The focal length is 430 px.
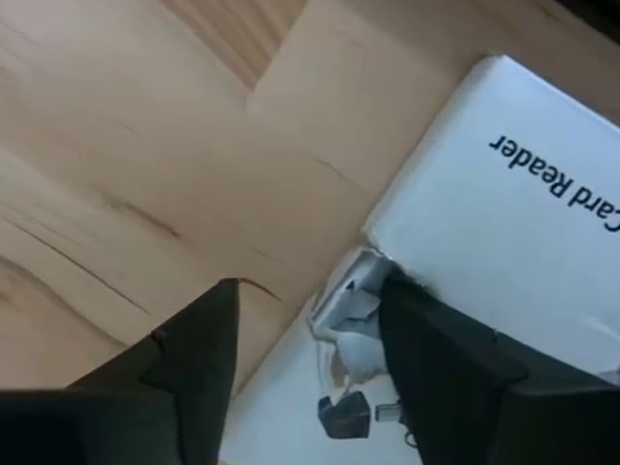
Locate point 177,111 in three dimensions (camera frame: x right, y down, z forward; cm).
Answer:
(-3.4, -3.1, 10.8)

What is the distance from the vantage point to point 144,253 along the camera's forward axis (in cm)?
12.1

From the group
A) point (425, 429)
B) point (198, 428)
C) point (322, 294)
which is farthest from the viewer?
point (322, 294)

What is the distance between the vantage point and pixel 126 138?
0.365 feet

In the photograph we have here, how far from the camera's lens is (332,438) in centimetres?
11.5

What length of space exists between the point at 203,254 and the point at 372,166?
0.169 ft

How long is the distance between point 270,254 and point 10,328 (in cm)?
9.1

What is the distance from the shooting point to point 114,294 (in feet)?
0.41

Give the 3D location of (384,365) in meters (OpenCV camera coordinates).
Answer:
(0.018, 0.032, 0.106)

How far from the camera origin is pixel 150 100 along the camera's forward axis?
10.8 centimetres

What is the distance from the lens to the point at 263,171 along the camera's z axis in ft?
0.37

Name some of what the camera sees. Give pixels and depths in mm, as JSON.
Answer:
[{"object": "white card-reader box", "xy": [547, 218], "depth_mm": 92}]

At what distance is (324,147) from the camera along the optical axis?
0.11 meters

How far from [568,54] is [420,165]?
0.04 m

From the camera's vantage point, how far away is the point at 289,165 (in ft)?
0.36

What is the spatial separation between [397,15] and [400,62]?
1.0 cm

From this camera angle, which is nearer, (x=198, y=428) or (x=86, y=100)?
(x=198, y=428)

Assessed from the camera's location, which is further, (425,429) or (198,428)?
(425,429)
